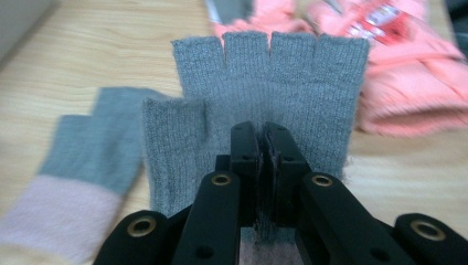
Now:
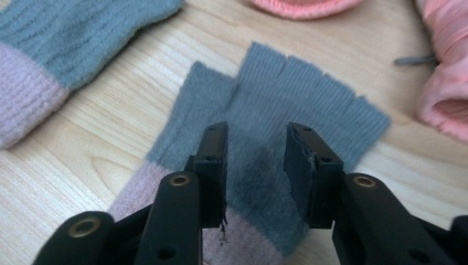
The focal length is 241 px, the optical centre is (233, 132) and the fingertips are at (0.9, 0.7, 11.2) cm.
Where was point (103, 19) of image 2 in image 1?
[128, 135]
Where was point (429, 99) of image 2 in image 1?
[364, 118]
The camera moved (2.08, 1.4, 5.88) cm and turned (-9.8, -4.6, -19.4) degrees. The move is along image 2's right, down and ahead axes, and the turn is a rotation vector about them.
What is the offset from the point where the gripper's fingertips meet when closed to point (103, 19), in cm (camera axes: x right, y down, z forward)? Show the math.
Same point in image 1: (128, 135)
Lens distortion: small
With the camera's turn undone = (128, 135) rotated by (9.8, 4.6, 19.4) degrees = (160, 63)
Shift in x = 160 − 103 = 57 px
Pixels from centre = 160 − 233 = -73 px
Depth = (focal length × move right − pixels from centre × move ahead) / shift = (241 × 2.08 − (-73) × 5.88) / 57 = (501.28 − (-429.24)) / 57 = 930.52 / 57 = 16.3 cm
Right of the camera = (x − centre x) × depth / focal length = (103 − 233) × 16.3 / 241 = -8.8 cm
Down from the camera = (y − centre y) × depth / focal length = (19 − 132) × 16.3 / 241 = -7.6 cm
Offset = (right, down, depth) − fingertips = (-8.8, -7.6, 16.3) − (0.9, 0.7, 11.2) = (-9.7, -8.3, 5.1) cm
Is that point where the fingertips would close? no
